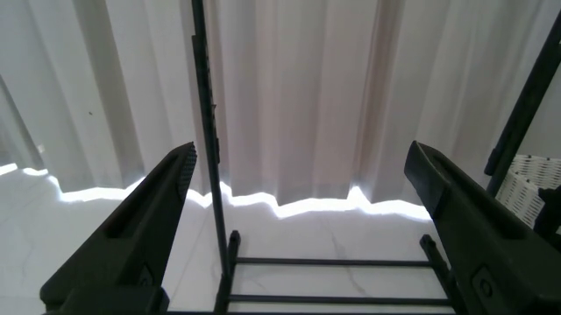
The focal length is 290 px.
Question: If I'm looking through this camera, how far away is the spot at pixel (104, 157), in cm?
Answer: 117.9

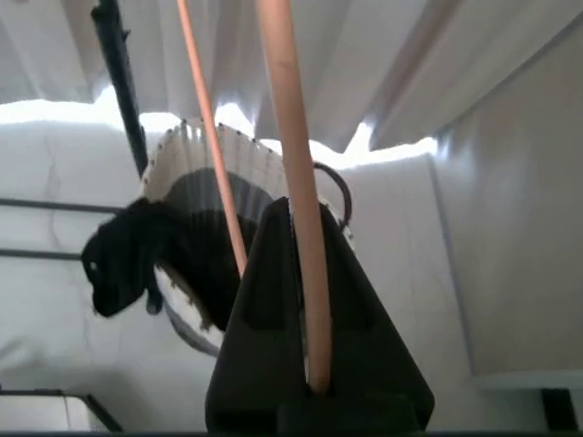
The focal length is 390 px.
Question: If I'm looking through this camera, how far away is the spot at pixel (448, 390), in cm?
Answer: 114.1

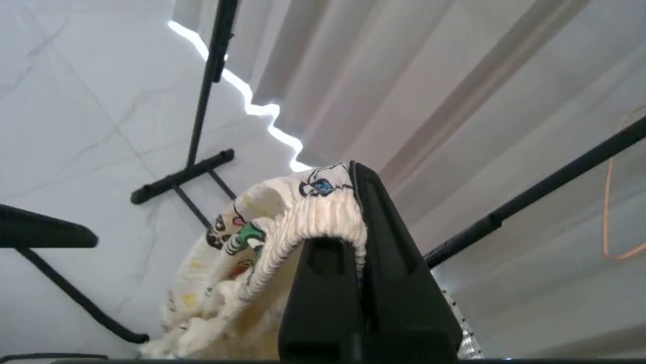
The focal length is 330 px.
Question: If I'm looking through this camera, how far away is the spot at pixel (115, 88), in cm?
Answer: 124.2

